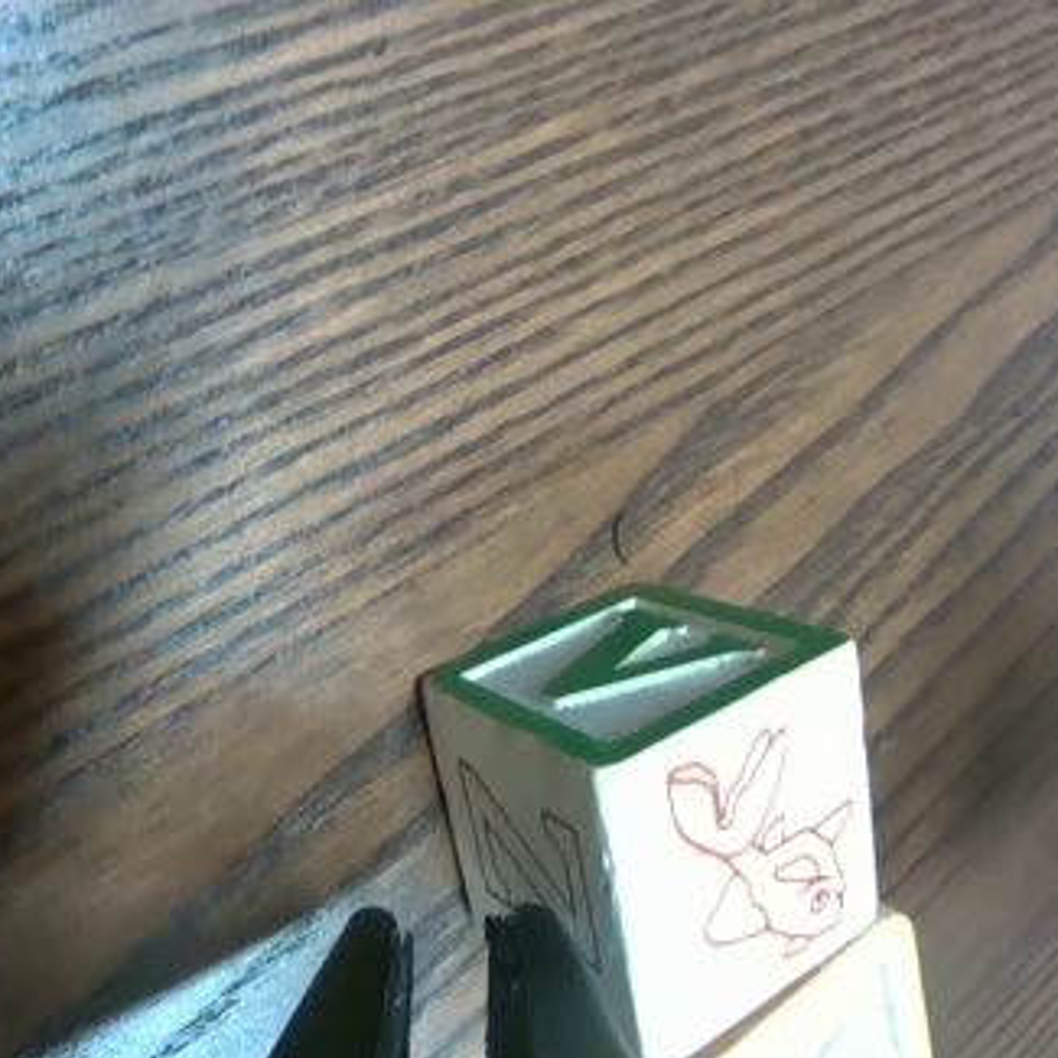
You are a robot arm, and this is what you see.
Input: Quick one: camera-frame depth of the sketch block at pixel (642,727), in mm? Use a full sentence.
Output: The sketch block at pixel (642,727) appears at a camera distance of 89 mm.
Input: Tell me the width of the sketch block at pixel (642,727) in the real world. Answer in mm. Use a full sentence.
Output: In reality, the sketch block at pixel (642,727) is 41 mm wide.
